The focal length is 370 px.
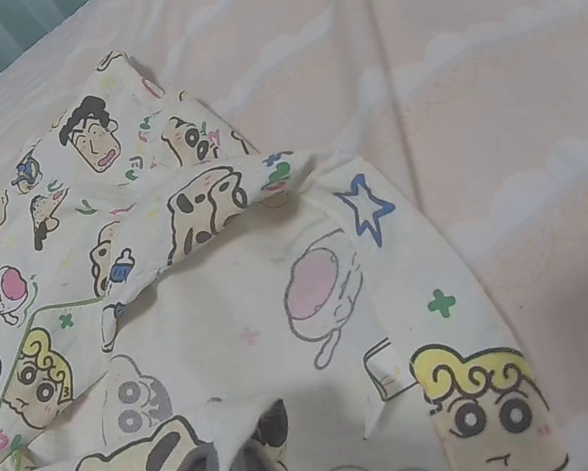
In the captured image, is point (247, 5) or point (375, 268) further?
point (247, 5)

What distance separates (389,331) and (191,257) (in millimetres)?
84

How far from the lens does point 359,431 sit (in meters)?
0.107

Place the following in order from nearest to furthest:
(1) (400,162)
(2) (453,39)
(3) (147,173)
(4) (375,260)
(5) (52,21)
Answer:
(4) (375,260) < (1) (400,162) < (2) (453,39) < (3) (147,173) < (5) (52,21)

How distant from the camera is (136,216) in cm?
17.2

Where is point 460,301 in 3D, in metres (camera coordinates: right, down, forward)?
(0.050, 0.019, 0.107)

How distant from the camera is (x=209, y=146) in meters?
0.189

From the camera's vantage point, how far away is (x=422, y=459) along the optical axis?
96mm

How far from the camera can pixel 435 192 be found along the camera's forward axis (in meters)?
0.144

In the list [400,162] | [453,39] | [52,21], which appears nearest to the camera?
[400,162]

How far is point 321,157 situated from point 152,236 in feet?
0.265

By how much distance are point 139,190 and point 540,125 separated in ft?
0.662

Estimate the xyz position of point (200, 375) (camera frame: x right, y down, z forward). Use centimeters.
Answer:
(-3.4, 5.3, 13.2)

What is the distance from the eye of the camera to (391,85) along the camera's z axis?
0.168 m

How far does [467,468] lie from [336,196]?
9.8 cm

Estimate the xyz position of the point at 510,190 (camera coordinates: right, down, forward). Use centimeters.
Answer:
(8.1, -1.7, 13.3)

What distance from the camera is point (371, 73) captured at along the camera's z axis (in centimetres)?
16.8

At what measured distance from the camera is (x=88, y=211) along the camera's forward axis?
204 mm

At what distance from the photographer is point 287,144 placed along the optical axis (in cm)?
17.8

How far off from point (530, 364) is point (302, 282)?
8.3cm

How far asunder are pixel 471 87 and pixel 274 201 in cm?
10.2

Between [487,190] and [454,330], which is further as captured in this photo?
[487,190]
